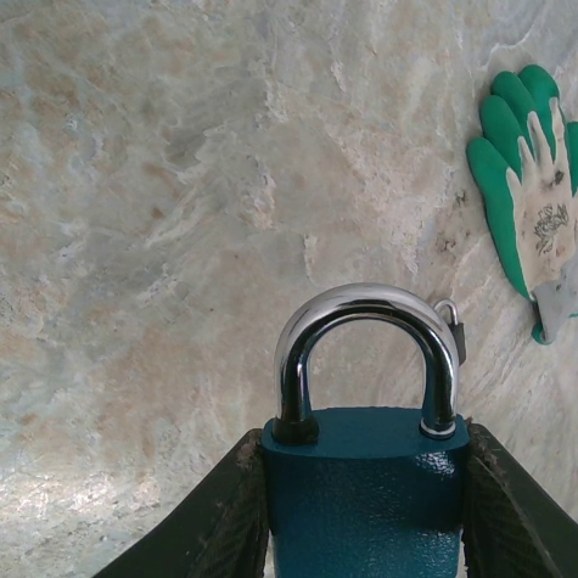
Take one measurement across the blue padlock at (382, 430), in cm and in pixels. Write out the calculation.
Actual size: about 3.8 cm
Edge pixels: (264, 430), (466, 430)
Size in pixels = 466 - 264 = 202 px
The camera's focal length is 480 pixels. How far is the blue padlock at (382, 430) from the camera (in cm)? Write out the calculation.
Depth = focal length * actual size / size in pixels = 480 * 3.8 / 202 = 9.0 cm
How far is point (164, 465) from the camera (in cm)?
21.9
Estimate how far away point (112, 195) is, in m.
0.186
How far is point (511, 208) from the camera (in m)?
0.328
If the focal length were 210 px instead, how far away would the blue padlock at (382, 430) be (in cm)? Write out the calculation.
Depth = focal length * actual size / size in pixels = 210 * 3.8 / 202 = 4.0 cm
